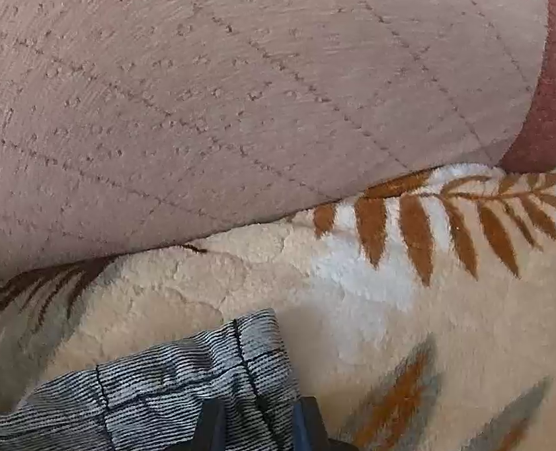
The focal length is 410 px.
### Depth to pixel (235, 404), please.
It's 10.1 cm away.

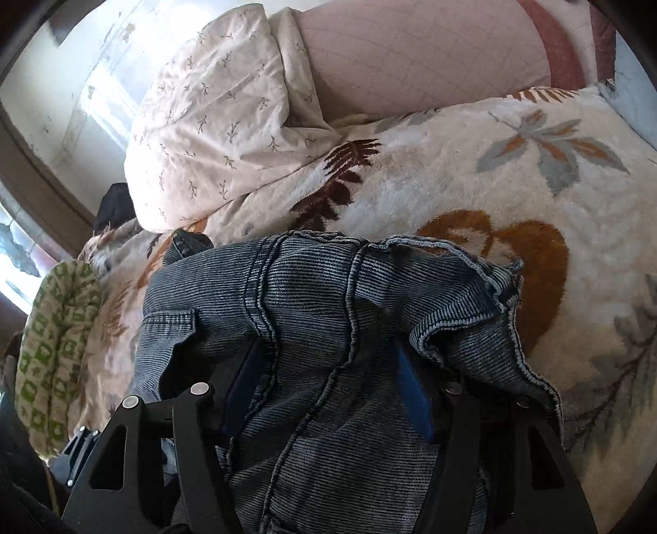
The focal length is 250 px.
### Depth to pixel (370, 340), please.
It's 10.3 cm away.

